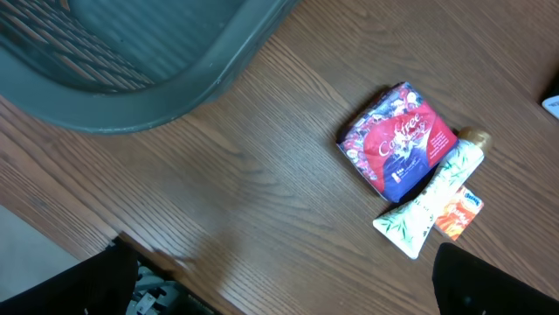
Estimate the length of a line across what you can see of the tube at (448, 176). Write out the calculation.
Physical size ~ 21.7 cm
Edges: (392, 242), (486, 132)
Size in the image = sqrt((486 - 392)**2 + (242 - 132)**2) = 145 px
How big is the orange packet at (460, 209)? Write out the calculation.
Physical size ~ 7.5 cm
Edges: (442, 233), (473, 194)
Size in the image = sqrt((473 - 442)**2 + (233 - 194)**2) = 50 px
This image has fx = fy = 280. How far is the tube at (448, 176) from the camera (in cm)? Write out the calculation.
Distance = focal length * physical size / size in the image = 280 * 21.7 / 145 = 41.9 cm
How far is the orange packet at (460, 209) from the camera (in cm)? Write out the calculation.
Distance = focal length * physical size / size in the image = 280 * 7.5 / 50 = 42.0 cm
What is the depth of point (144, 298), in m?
0.386
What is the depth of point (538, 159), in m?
0.473
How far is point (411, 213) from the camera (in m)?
0.400
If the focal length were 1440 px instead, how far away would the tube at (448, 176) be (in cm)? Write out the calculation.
Distance = focal length * physical size / size in the image = 1440 * 21.7 / 145 = 215.5 cm
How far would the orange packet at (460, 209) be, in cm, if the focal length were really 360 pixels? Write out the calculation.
Distance = focal length * physical size / size in the image = 360 * 7.5 / 50 = 54.0 cm
